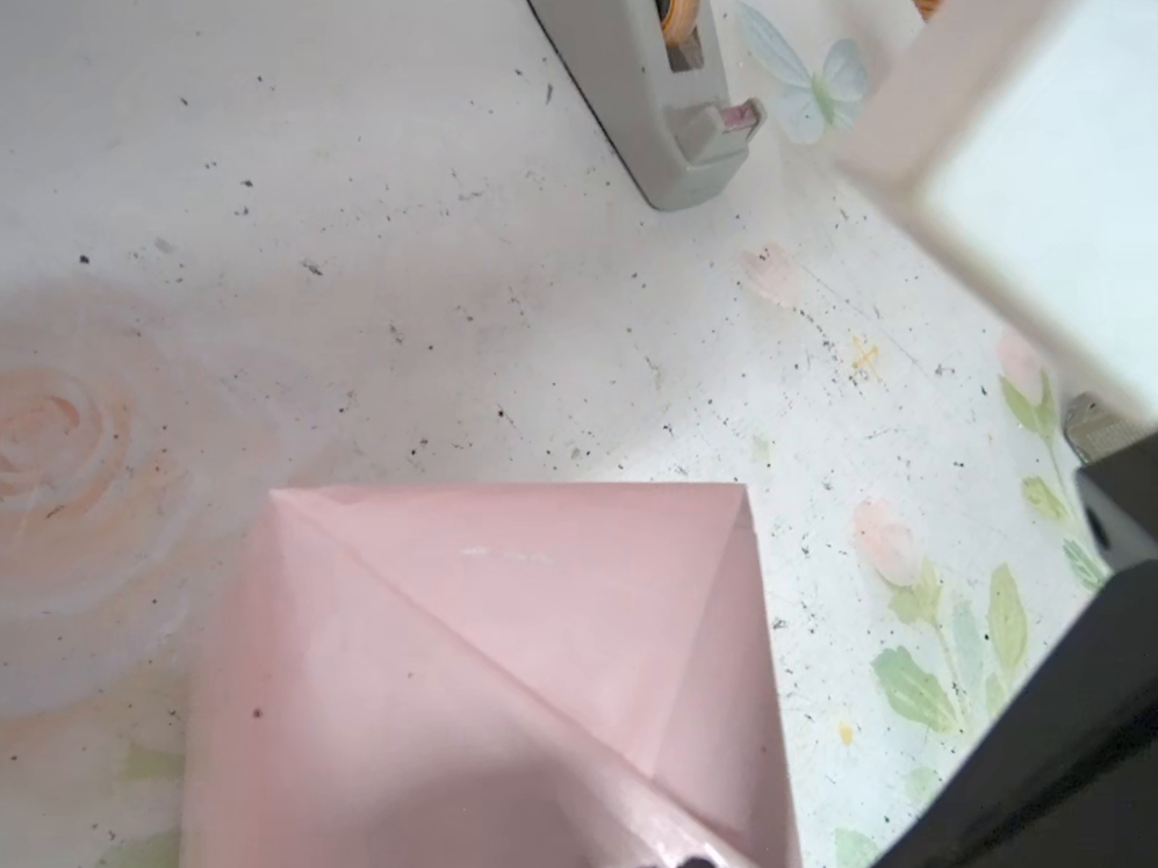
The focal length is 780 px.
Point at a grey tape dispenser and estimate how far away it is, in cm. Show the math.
Position in the image: (639, 38)
Opposite edges: (572, 80), (710, 2)
Size in the image = √((710 − 572)² + (80 − 2)²) = 159 px
Real size ≈ 6.4 cm
Depth = focal length × real size / size in the image = 780 × 6.4 / 159 = 31.4 cm
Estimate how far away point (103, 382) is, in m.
0.21
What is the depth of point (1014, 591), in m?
0.41
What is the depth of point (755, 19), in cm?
43.5
